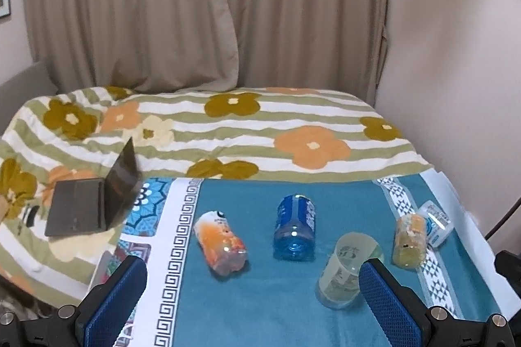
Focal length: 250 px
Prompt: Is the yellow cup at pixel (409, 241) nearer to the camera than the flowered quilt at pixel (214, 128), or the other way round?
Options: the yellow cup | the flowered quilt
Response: the yellow cup

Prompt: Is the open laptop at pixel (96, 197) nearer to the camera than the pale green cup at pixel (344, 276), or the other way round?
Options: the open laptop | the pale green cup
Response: the pale green cup

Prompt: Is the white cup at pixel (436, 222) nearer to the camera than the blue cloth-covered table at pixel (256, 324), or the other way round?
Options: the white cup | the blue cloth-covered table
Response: the blue cloth-covered table

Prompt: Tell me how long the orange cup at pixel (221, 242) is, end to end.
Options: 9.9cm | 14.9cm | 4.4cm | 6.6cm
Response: 9.9cm

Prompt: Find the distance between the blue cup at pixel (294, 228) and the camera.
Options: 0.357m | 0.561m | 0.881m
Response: 0.357m

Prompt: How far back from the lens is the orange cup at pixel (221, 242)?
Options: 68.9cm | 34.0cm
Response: 34.0cm

